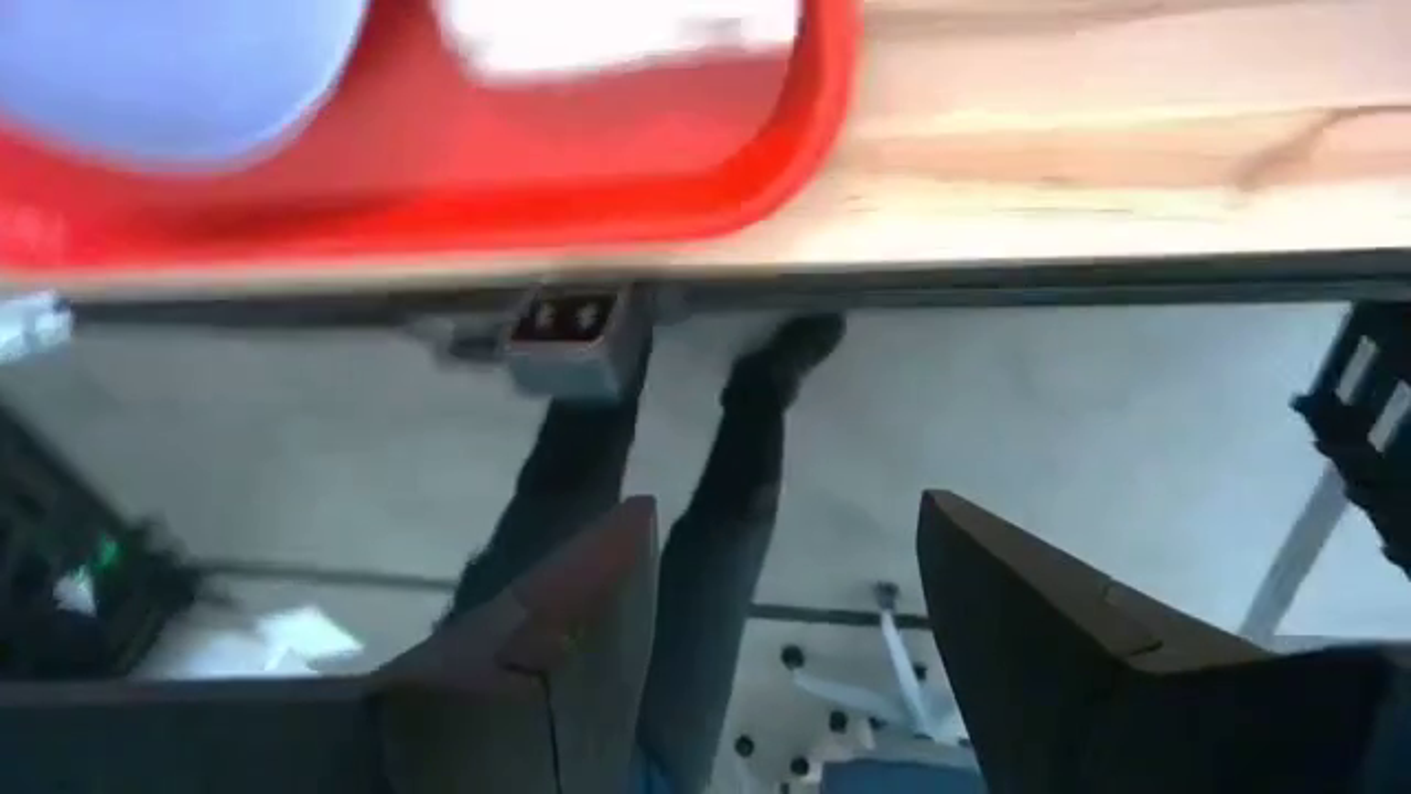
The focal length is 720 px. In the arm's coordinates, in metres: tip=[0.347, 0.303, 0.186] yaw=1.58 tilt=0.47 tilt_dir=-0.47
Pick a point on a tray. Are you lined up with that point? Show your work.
Tray: pixel (554, 164)
Where the gripper would land: (879, 75)
Offset right in the image ≈ -0.118 m
Offset up in the image ≈ -0.039 m
Image right, in the arm's axes = (cos(yaw), sin(yaw)) = (cos(1.58), sin(1.58)) = (-0.009, 1.000)
Image up, in the arm's axes = (-sin(yaw), cos(yaw)) = (-1.000, -0.009)
Move = offset right × image right + offset up × image up = -0.118 × (-0.009, 1.000) + (-0.039) × (-1.000, -0.009) = (0.040, -0.118) m
Target = tip + move = (0.347, 0.303) + (0.040, -0.118) = (0.387, 0.185) m
Length of the move = √(0.040² + (-0.118)²) = 0.125 m
Lined up (within 0.02 m)? 0.125 ≥ 0.02, so no
